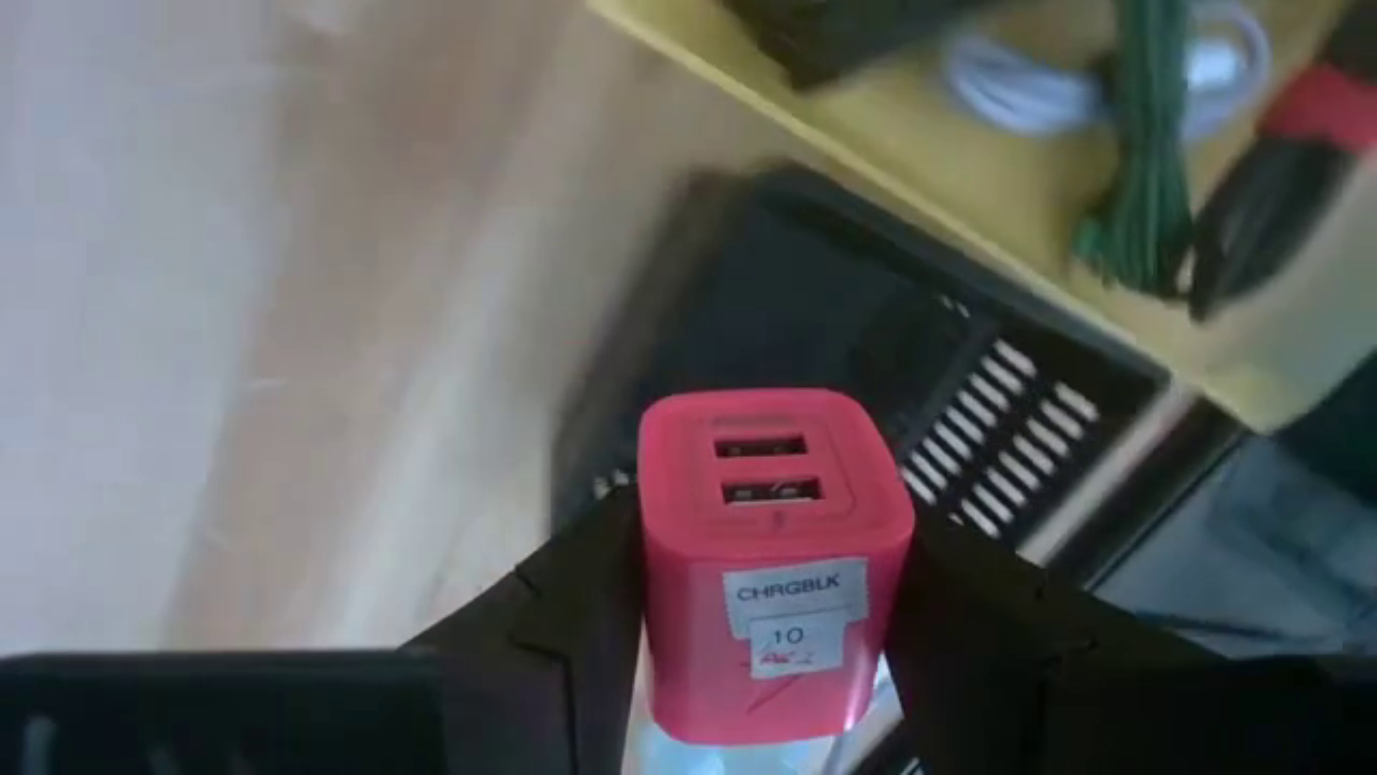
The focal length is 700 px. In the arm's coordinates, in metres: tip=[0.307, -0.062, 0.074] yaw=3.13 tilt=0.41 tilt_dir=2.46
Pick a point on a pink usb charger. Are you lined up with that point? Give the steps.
Pink usb charger: pixel (764, 562)
Spot straight below the gripper: (758, 510)
Gap right in the image ≈ -0.010 m
Gap up in the image ≈ 0.017 m (as if seen from straight overhead; perspective puts the point's pixel below the landing spot)
Image right, in the arm's axes = (cos(yaw), sin(yaw)) = (cos(3.13), sin(3.13)) = (-1.000, 0.012)
Image up, in the arm's axes = (-sin(yaw), cos(yaw)) = (-0.012, -1.000)
Move = gap right * image right + gap up * image up = -0.010 * (-1.000, 0.012) + 0.017 * (-0.012, -1.000) = (0.010, -0.017) m
Target = tip + move = (0.307, -0.062) + (0.010, -0.017) = (0.317, -0.079) m
Distance to move = sqrt(0.010^2 + (-0.017)^2) = 0.01972 m
Lined up (within 0.02 m)? 0.01972 < 0.02, so yes
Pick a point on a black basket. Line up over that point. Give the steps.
Black basket: pixel (861, 347)
Spot straight below the gripper: (758, 510)
Gap right in the image ≈ 0.075 m
Gap up in the image ≈ -0.035 m (as if seen from straight overhead; perspective puts the point's pixel above the landing spot)
Image right, in the arm's axes = (cos(yaw), sin(yaw)) = (cos(3.13), sin(3.13)) = (-1.000, 0.012)
Image up, in the arm's axes = (-sin(yaw), cos(yaw)) = (-0.012, -1.000)
Move = gap right * image right + gap up * image up = 0.075 * (-1.000, 0.012) + (-0.035) * (-0.012, -1.000) = (-0.075, 0.036) m
Target = tip + move = (0.307, -0.062) + (-0.075, 0.036) = (0.232, -0.026) m
Distance to move = sqrt((-0.075)^2 + 0.036^2) = 0.083 m
Already lined up (within 0.02 m)? 0.083 >= 0.02, so no
